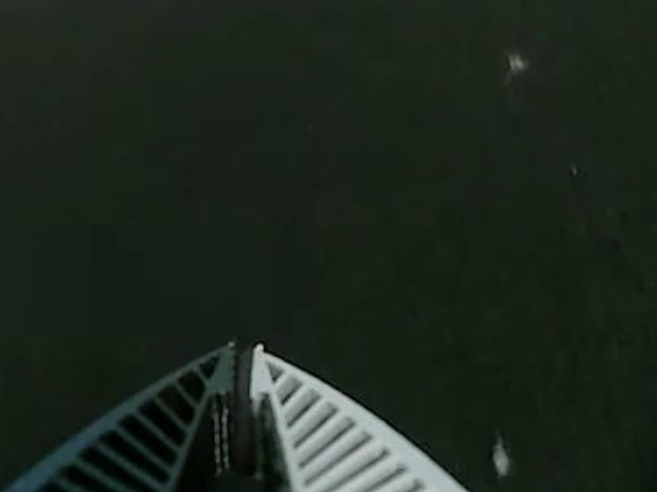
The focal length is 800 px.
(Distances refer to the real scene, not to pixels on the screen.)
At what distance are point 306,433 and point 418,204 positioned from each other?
132 millimetres

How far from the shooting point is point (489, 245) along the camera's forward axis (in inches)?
8.62

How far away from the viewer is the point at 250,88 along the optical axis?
284 mm

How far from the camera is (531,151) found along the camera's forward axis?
0.233 metres

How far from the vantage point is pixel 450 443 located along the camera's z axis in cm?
19.0

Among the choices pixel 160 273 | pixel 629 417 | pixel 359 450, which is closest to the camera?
pixel 359 450

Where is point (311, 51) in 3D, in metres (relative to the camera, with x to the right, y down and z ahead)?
(-0.006, -0.070, 0.286)

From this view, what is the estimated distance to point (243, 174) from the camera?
0.853ft

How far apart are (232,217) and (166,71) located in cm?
8.3

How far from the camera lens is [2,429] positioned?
9.05 inches

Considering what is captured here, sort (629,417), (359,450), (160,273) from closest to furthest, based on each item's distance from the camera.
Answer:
(359,450)
(629,417)
(160,273)

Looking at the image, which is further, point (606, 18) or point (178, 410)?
point (606, 18)

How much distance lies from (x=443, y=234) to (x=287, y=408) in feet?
0.388

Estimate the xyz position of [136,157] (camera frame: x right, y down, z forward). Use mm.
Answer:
(-68, -31, 279)

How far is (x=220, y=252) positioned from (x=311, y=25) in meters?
0.101

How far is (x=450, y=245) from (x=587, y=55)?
3.07 inches

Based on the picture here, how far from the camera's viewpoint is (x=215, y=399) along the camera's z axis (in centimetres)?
12.5

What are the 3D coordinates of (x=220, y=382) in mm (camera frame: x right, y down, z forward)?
(-17, 22, 128)

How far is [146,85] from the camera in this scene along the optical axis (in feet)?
0.985

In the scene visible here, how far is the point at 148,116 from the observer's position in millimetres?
290

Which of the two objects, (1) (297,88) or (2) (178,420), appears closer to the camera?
(2) (178,420)

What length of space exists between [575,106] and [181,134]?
0.131m

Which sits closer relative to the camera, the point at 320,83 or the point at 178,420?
the point at 178,420
